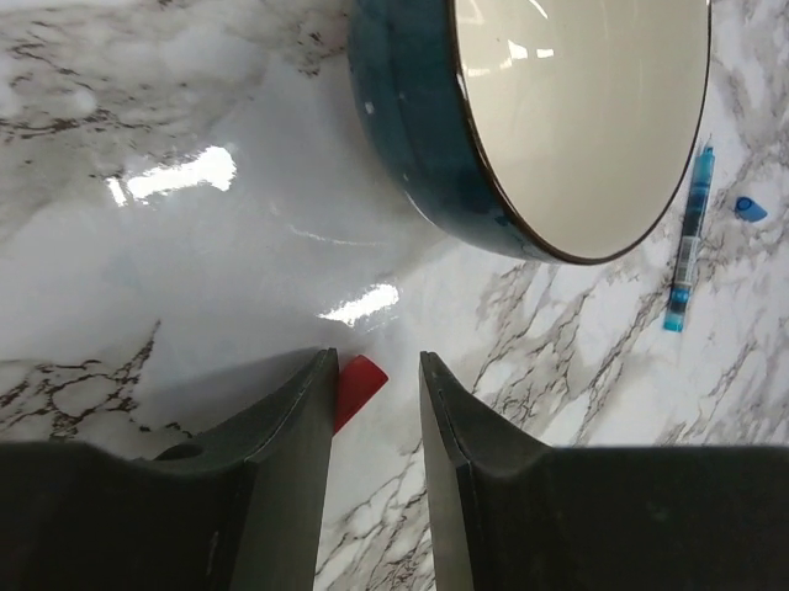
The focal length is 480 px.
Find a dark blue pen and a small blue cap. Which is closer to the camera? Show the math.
Dark blue pen: at (705, 160), depth ≈ 29.3 cm
Small blue cap: at (748, 209), depth ≈ 34.5 cm
Depths: 29.3 < 34.5
Answer: dark blue pen
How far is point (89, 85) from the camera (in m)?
0.10
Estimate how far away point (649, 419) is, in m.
0.31
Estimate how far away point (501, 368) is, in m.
0.21
